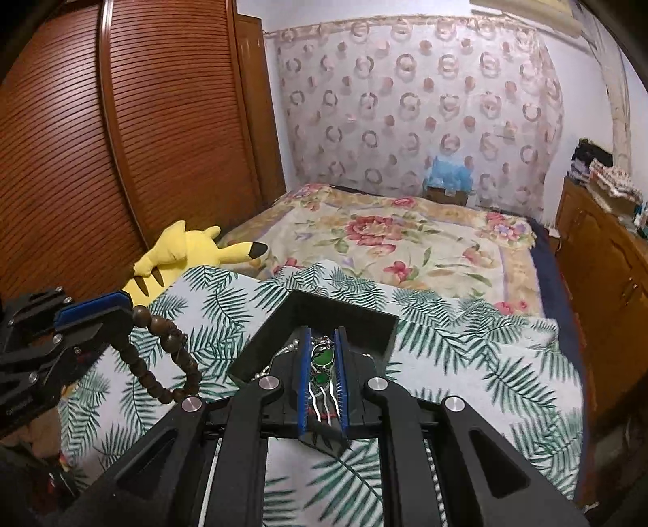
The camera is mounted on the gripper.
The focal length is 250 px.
Checking: how far is the point at (422, 392) from my camera right now? 22.5 cm
Give me the depth of the point at (454, 250). 89.1 cm
How far does the camera sit from the point at (305, 351)? 10.1 cm
What's the z-distance of the point at (288, 116) from the camera? 193.0 cm
I'd like to know which is nearer the camera: the point at (304, 134) or the point at (423, 288). the point at (423, 288)
Give me the depth of the point at (480, 170). 148.8 cm
